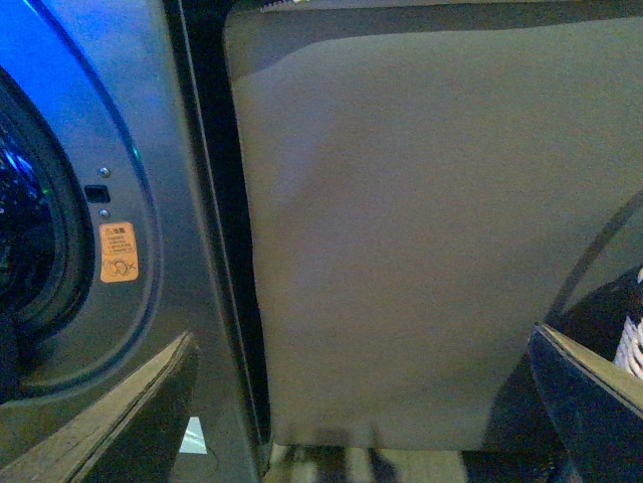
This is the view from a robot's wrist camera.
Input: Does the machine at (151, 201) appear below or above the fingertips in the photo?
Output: above
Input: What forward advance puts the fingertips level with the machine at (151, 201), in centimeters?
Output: around 22.1 centimetres
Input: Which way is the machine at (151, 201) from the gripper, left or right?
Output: left
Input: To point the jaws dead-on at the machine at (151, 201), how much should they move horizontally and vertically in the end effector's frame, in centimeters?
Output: left: 14.7 centimetres and down: 6.1 centimetres
